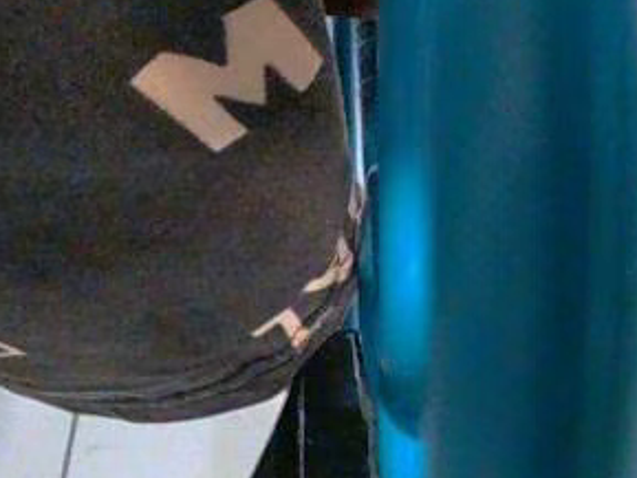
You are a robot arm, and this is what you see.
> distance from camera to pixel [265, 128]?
It's about 0.080m away.
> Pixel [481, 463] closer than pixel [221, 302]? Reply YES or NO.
YES
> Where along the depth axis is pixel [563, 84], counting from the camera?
Around 0.045m.
